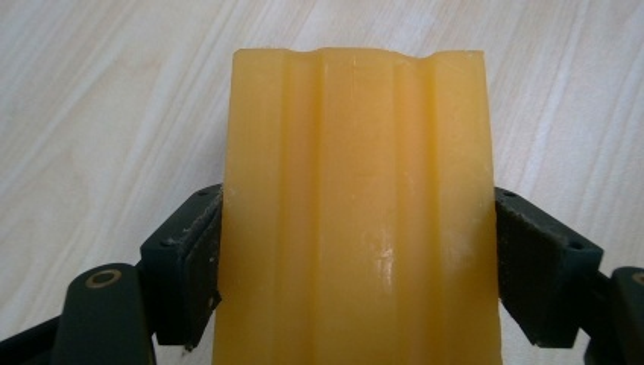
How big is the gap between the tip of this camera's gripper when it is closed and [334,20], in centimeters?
8.4

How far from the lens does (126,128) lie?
13.9 cm

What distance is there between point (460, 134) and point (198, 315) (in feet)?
0.242

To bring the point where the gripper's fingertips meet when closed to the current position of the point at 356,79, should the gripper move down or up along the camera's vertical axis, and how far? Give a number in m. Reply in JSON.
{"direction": "up", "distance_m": 0.033}

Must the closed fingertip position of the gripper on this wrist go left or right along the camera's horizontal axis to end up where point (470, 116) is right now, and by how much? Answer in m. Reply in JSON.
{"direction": "right", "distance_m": 0.027}

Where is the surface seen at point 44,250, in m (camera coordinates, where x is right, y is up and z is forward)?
(-0.111, -0.027, 0.131)

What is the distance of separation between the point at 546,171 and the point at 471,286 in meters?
0.077

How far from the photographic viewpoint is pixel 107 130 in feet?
0.456

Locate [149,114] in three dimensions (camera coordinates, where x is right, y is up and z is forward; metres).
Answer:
(-0.073, 0.029, 0.139)

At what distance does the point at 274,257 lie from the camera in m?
0.077

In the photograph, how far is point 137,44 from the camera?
146 millimetres

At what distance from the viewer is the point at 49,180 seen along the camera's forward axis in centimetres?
13.6

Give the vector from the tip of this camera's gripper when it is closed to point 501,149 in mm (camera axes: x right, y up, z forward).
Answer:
(61, 20, 14)

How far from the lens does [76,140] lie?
139mm

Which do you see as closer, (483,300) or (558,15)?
(483,300)

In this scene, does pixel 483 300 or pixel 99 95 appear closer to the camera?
pixel 483 300

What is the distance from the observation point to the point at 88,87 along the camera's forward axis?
14.4 cm

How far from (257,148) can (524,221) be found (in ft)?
0.210

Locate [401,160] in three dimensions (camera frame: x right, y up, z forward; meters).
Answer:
(0.019, 0.005, 0.079)

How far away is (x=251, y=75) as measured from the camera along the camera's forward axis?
0.276ft

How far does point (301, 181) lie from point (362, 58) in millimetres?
34

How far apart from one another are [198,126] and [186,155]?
13mm

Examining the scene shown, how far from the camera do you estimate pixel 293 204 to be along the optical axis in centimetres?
7.9

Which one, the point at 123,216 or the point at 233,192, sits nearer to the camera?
the point at 233,192

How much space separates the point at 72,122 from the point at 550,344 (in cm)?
18.2
